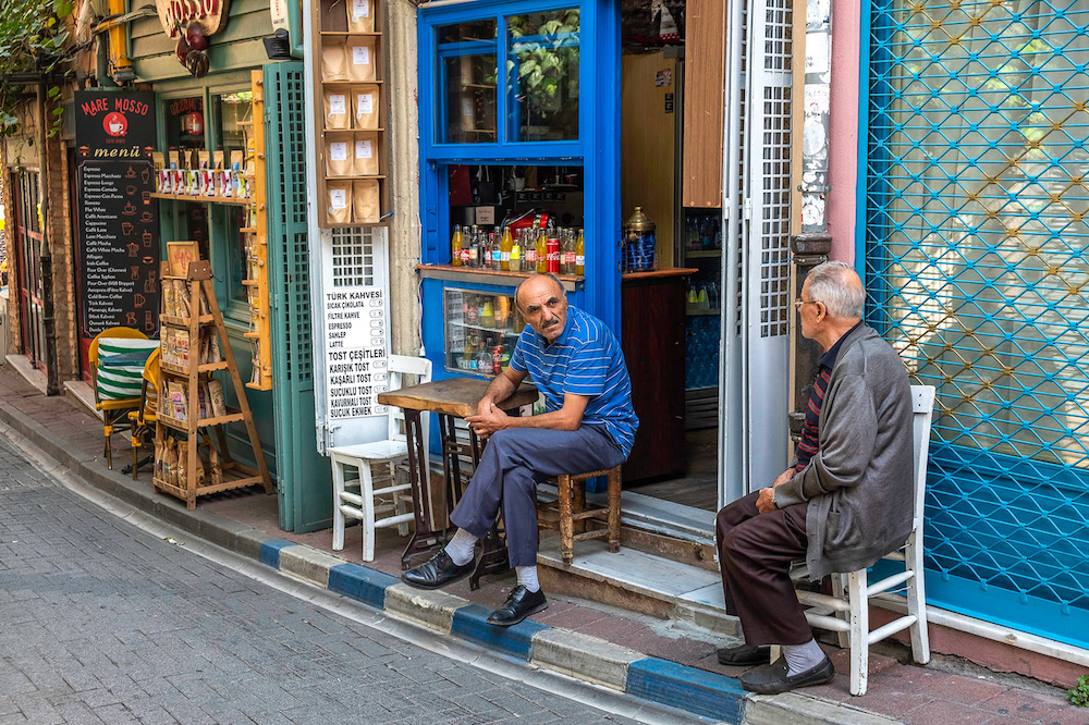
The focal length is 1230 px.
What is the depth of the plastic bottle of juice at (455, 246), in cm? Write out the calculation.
Endpoints: (457, 225), (457, 266)
Physical span ≈ 26.2 cm
Span in pixels = 266 − 225 = 41 px
Distance = focal length × physical span / span in pixels = 1230 × 26.2 / 41 = 786.0 cm
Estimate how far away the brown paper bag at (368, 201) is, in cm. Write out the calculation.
Endpoints: (365, 179), (366, 223)
Physical span ≈ 26.9 cm
Span in pixels = √((366 − 365)² + (223 − 179)²) = 44 px
Distance = focal length × physical span / span in pixels = 1230 × 26.9 / 44 = 752.0 cm
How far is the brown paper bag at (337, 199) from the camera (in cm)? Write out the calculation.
Endpoints: (339, 180), (339, 223)
Physical span ≈ 25.7 cm
Span in pixels = 223 − 180 = 43 px
Distance = focal length × physical span / span in pixels = 1230 × 25.7 / 43 = 735.1 cm
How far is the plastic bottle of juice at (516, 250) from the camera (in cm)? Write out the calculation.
Endpoints: (516, 231), (515, 271)
Physical span ≈ 23.7 cm
Span in pixels = √((516 − 515)² + (271 − 231)²) = 40 px
Distance = focal length × physical span / span in pixels = 1230 × 23.7 / 40 = 728.8 cm
